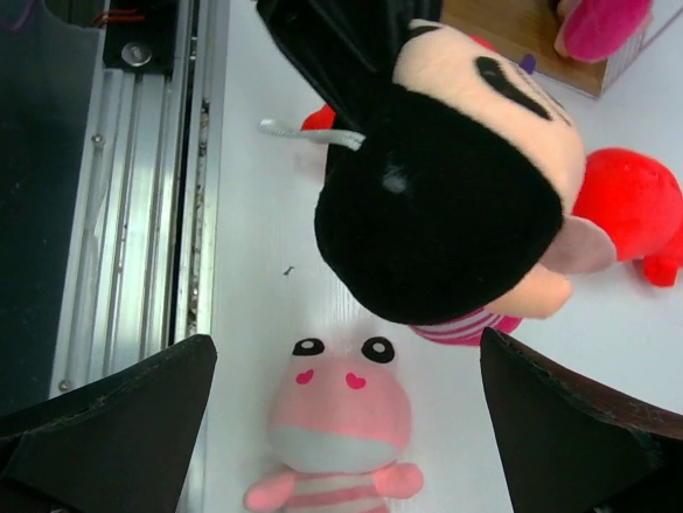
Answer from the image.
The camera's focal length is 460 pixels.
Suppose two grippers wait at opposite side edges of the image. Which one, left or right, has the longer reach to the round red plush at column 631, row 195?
left
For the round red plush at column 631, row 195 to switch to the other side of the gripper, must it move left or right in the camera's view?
left
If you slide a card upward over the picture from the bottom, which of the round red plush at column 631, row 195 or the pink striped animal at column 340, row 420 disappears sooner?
the pink striped animal
